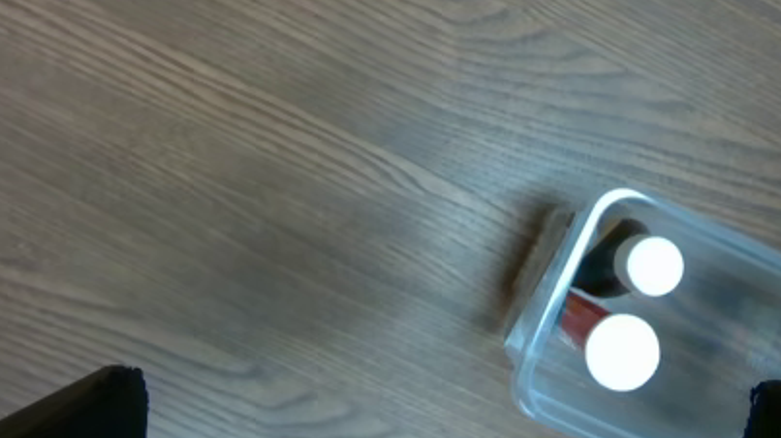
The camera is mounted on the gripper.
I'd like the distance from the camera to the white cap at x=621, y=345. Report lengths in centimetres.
28.3cm
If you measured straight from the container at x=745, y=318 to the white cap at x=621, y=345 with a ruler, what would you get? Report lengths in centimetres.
20.5cm
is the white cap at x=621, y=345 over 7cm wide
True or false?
false
